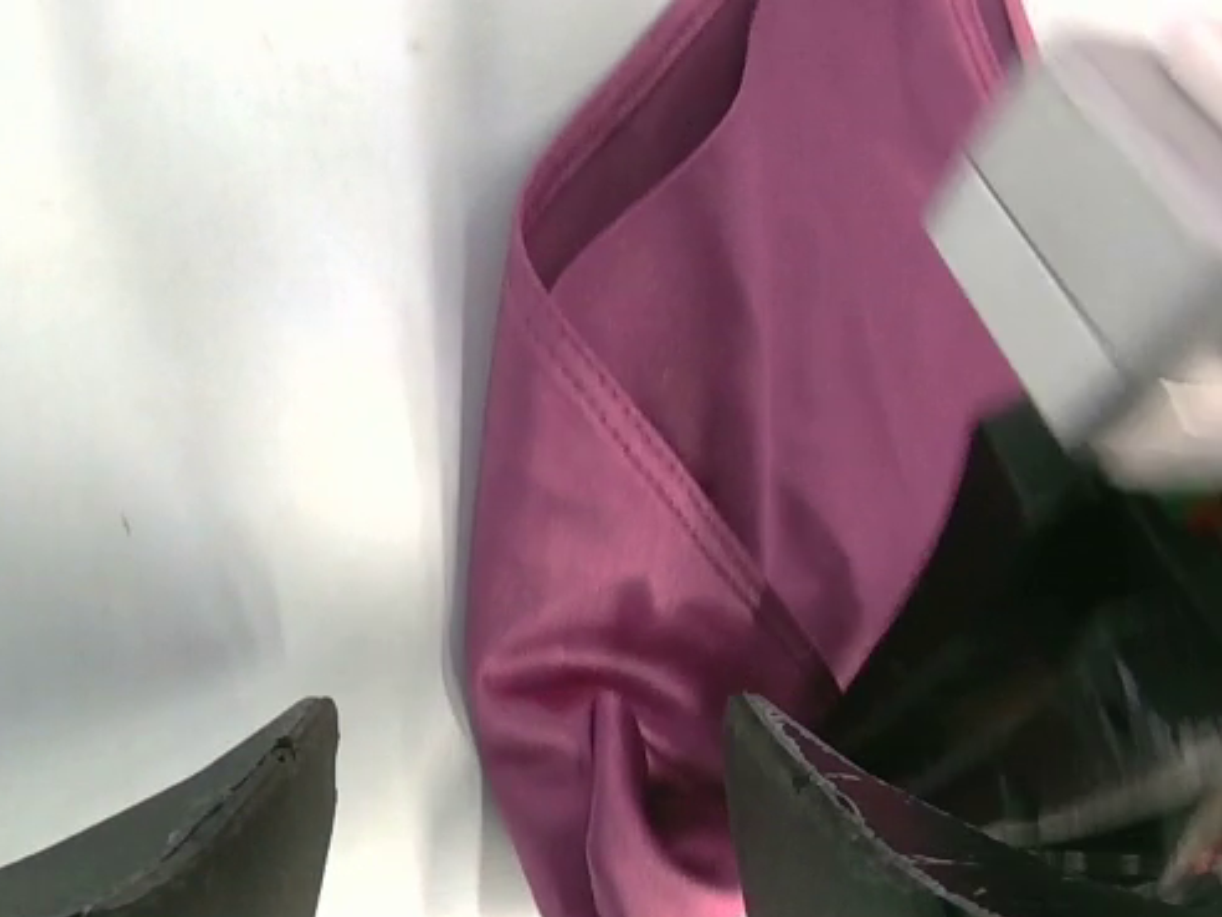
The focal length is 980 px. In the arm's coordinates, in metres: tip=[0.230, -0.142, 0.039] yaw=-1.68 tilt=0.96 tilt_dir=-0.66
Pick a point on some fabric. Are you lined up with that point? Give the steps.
Fabric: at (748, 371)
Where the gripper would land if it went straight down: (406, 670)
Offset right in the image: about 0.074 m
Offset up in the image: about 0.055 m
Image right, in the arm's axes = (cos(yaw), sin(yaw)) = (cos(-1.68), sin(-1.68)) = (-0.109, -0.994)
Image up, in the arm's axes = (-sin(yaw), cos(yaw)) = (0.994, -0.109)
Move = offset right * image right + offset up * image up = 0.074 * (-0.109, -0.994) + 0.055 * (0.994, -0.109) = (0.047, -0.080) m
Goal = tip + move = (0.230, -0.142) + (0.047, -0.080) = (0.277, -0.222) m
Distance to move = sqrt(0.047^2 + (-0.080)^2) = 0.093 m
Lined up (within 0.02 m)? 0.093 >= 0.02, so no
